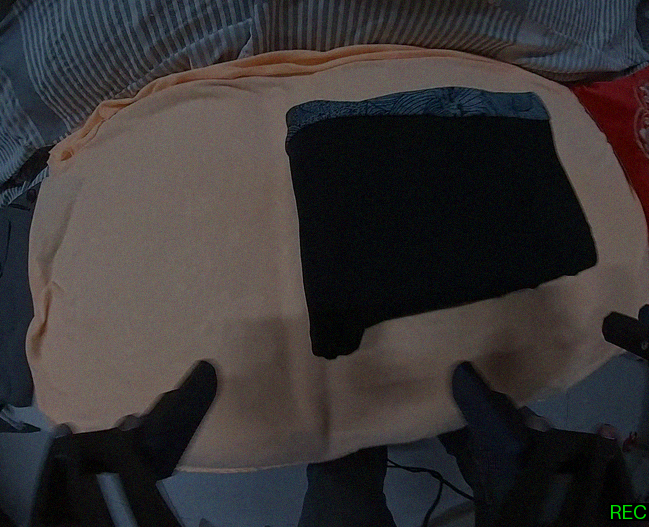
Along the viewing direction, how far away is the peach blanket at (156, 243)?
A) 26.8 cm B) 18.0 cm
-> A
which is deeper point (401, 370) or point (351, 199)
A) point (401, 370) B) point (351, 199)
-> A
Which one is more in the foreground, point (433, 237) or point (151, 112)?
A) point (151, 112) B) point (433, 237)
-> B
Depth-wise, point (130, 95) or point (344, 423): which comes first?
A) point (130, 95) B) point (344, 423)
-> B
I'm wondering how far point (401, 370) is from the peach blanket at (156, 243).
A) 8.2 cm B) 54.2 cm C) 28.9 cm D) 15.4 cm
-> C
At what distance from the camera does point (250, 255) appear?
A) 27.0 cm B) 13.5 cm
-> A
